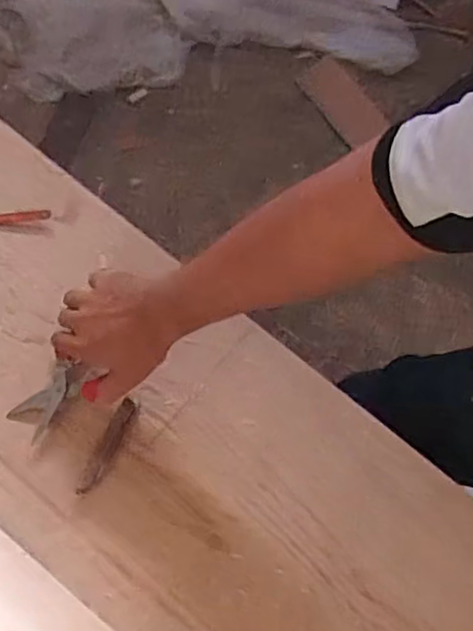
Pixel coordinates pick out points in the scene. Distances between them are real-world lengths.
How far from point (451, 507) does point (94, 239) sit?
481 millimetres

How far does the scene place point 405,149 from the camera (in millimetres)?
406

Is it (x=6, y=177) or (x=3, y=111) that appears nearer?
(x=6, y=177)

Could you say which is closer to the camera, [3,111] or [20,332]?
[20,332]

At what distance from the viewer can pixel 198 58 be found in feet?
5.500

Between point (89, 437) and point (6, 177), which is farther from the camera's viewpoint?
point (6, 177)

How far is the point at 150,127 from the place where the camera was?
5.579 feet

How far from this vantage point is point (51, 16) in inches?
68.21

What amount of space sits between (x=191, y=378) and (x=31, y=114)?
123.3 cm

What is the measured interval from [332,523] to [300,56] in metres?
1.321

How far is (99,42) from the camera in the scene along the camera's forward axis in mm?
1752

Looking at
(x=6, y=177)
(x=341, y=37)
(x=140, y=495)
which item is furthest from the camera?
(x=341, y=37)

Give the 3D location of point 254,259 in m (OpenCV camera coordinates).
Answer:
(0.014, -0.045, 0.544)

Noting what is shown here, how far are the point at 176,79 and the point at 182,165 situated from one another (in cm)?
21.0

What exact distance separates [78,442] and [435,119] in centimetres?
47.7

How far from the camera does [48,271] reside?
2.476ft

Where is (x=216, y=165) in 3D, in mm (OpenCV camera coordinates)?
(-53, -388, 1742)

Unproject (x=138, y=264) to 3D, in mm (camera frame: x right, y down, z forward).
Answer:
(-113, -58, 764)

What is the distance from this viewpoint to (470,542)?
2.192 feet

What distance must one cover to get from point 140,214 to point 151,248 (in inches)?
38.18

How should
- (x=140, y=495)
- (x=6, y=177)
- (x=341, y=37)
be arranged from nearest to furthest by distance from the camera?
(x=140, y=495), (x=6, y=177), (x=341, y=37)

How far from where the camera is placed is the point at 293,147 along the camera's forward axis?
1.730m

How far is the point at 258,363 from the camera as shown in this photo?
723mm
